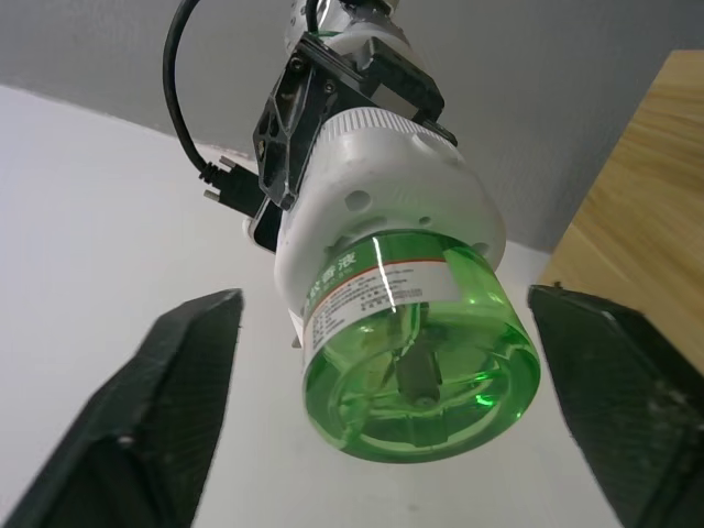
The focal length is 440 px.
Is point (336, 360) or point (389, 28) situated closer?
point (336, 360)

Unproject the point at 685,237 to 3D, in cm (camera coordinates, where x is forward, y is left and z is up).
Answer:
(35.6, -27.7, 2.1)

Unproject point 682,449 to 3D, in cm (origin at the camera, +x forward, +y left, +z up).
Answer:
(6.1, -4.7, -2.6)

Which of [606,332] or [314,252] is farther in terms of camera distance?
[314,252]

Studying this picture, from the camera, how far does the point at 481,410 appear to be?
0.099 m

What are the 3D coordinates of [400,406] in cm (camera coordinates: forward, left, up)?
(9.6, -1.1, -3.2)

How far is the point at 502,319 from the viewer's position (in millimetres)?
87

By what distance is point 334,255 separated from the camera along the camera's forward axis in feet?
0.347

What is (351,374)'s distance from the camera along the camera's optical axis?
0.088 meters

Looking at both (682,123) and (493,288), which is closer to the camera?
(493,288)

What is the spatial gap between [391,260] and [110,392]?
55mm

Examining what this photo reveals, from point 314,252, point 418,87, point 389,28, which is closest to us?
point 314,252

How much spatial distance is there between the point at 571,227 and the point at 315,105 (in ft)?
1.589

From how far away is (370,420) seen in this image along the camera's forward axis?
3.80 inches

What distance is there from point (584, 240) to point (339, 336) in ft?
1.641

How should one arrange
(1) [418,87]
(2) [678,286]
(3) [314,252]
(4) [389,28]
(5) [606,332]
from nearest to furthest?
(5) [606,332] < (3) [314,252] < (1) [418,87] < (4) [389,28] < (2) [678,286]

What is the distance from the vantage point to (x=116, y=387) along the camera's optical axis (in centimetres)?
6.3

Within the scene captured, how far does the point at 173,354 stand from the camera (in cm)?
6.7

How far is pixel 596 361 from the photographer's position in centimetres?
7.6

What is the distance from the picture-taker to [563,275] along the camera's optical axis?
20.56 inches

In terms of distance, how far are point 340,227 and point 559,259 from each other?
1.687 ft

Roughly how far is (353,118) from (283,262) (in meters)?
0.041
